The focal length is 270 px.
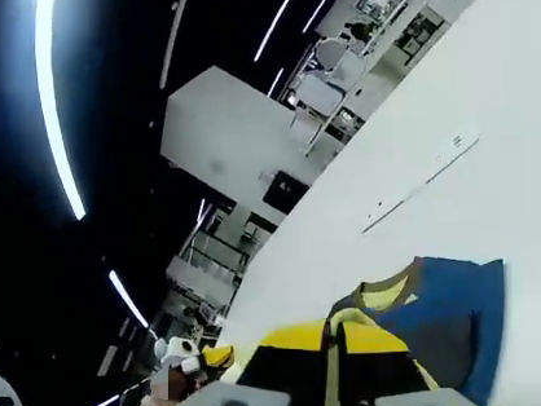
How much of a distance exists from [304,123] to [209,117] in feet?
3.849

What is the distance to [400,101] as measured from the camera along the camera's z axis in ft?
2.400

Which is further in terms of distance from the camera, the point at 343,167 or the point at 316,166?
the point at 316,166

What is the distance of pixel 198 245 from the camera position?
5.871m

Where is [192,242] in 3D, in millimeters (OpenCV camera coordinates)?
(-1777, 877, 5921)

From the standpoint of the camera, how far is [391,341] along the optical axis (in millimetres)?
82

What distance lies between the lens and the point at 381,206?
500 mm

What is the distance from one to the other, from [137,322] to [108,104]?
495.8 cm

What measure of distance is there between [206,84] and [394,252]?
3.431m

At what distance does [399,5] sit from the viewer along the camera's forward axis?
370.4 cm

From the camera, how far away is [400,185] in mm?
463

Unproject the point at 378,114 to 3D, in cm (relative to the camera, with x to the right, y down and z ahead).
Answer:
(38.8, -32.8, 90.6)

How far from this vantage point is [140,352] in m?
5.157

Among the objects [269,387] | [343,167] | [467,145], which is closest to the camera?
[269,387]

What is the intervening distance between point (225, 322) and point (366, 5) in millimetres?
5953

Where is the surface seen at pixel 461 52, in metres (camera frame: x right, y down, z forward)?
(0.437, -0.368, 0.459)

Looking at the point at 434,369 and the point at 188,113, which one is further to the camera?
the point at 188,113

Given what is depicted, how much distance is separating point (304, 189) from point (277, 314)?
2160 millimetres

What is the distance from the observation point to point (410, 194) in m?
0.412

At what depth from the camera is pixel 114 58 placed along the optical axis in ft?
7.166

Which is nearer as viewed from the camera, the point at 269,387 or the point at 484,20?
the point at 269,387

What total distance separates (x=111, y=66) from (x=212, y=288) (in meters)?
4.844

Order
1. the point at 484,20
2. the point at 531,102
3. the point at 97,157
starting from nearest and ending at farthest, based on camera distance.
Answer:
the point at 531,102 → the point at 484,20 → the point at 97,157
